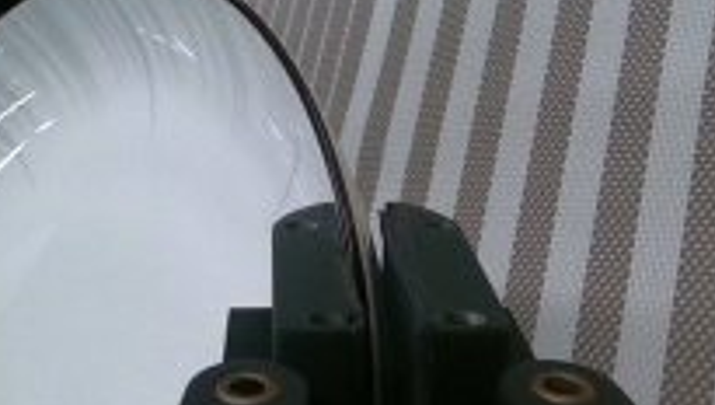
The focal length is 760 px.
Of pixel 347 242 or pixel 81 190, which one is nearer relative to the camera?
pixel 347 242

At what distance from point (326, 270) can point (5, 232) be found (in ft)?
0.442

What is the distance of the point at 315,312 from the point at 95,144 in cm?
12.2

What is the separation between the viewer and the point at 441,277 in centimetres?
8.6

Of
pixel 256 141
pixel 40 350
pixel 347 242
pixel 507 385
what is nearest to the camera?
pixel 507 385

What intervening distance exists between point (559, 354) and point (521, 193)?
0.048 meters

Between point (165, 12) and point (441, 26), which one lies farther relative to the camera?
point (441, 26)

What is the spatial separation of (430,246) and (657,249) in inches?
4.49

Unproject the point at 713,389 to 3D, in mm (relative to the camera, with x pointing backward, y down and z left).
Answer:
(-170, 41, -77)

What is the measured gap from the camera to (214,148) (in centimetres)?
16.1

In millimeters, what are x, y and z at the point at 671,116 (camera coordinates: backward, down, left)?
(-198, -21, -79)

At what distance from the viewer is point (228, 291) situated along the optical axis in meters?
0.150

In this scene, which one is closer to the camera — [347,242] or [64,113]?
[347,242]

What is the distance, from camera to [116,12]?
171 mm

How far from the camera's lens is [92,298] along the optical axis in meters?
0.174

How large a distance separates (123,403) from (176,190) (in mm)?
48

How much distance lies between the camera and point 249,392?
0.071m

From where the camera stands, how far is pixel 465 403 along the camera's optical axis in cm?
7.6

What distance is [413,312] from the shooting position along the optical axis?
7.9 centimetres

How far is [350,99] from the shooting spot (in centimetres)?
28.4

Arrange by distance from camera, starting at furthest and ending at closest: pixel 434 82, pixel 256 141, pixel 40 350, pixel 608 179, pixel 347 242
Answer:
1. pixel 434 82
2. pixel 608 179
3. pixel 40 350
4. pixel 256 141
5. pixel 347 242

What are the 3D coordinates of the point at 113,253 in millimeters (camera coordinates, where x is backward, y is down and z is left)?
(-174, 12, 57)

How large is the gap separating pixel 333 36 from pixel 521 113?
10.2cm
